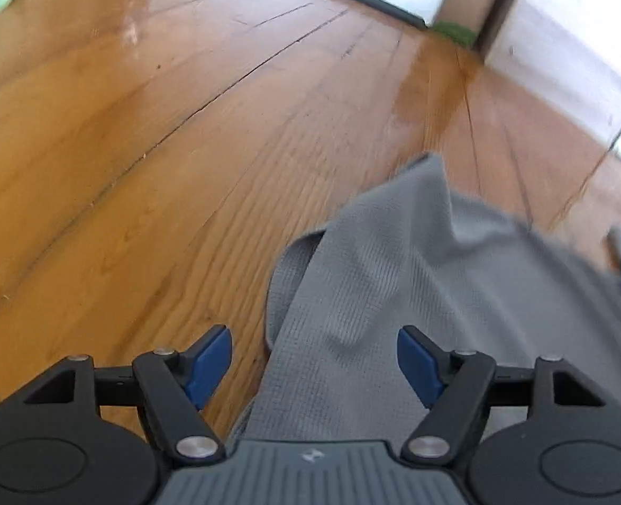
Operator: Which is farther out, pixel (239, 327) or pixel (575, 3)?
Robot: Pixel (575, 3)
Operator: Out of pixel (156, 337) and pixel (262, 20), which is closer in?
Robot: Pixel (156, 337)
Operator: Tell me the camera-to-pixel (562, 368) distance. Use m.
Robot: 0.084 m
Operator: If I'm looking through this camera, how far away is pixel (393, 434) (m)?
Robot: 0.172 m
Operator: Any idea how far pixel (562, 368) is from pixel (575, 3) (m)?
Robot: 1.049 m
